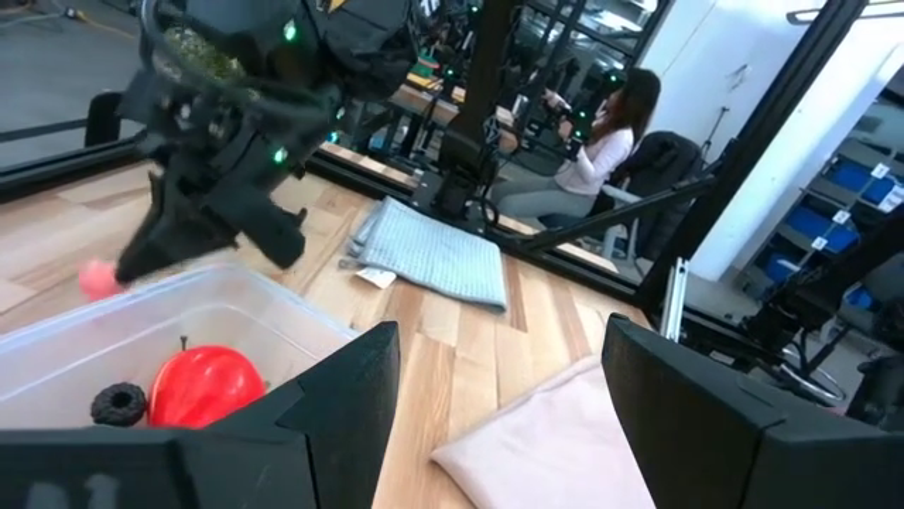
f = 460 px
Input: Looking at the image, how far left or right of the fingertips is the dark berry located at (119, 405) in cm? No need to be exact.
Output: Left 18 centimetres
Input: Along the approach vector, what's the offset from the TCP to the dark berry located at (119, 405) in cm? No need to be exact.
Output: About 9 centimetres
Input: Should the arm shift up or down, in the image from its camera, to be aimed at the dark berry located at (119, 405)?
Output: Down
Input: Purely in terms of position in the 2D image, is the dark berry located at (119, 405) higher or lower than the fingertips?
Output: Lower
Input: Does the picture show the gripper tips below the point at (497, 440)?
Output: No
